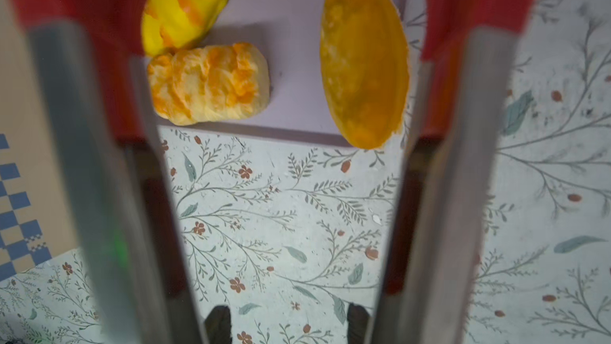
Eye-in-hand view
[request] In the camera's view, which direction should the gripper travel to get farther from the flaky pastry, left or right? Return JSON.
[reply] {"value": "right"}
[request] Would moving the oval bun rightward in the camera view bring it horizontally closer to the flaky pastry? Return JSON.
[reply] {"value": "no"}
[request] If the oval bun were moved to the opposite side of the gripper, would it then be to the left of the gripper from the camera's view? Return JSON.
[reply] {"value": "yes"}
